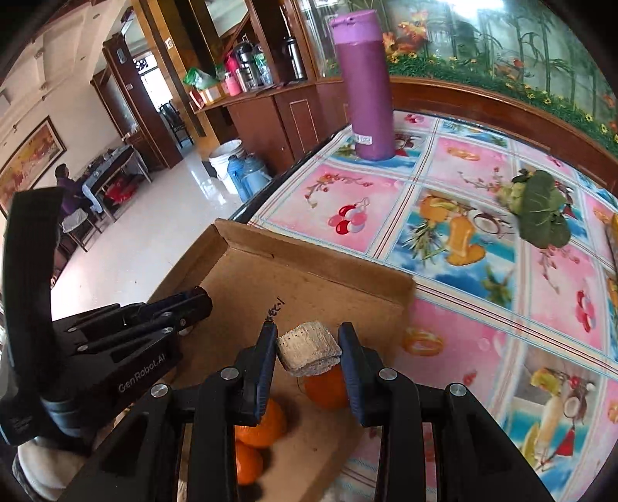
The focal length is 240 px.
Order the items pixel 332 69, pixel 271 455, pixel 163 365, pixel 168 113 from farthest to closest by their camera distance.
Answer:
pixel 168 113 → pixel 332 69 → pixel 271 455 → pixel 163 365

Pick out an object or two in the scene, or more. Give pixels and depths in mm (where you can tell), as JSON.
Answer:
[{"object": "green leafy fruit", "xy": [537, 209]}, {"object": "box", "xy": [247, 270], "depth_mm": 229}]

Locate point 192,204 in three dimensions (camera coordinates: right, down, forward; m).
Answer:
(-1.023, -0.564, 1.931)

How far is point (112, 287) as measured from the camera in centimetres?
158.3

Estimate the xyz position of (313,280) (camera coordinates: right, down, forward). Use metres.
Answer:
(0.007, 0.012, 0.202)

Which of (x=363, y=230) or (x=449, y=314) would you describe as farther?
(x=363, y=230)

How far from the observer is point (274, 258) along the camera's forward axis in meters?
0.22

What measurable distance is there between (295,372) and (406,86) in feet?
3.86

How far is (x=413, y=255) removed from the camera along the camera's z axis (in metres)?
0.20

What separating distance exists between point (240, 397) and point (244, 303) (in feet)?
0.46

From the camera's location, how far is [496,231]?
0.19 metres

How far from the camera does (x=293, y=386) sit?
15.2 centimetres

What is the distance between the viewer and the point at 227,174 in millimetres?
1625

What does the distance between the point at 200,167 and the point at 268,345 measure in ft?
9.65

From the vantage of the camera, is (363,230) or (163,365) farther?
(363,230)

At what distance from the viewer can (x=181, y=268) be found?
0.707 feet

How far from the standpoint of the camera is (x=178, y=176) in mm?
2536

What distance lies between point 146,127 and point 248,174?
97.86 inches
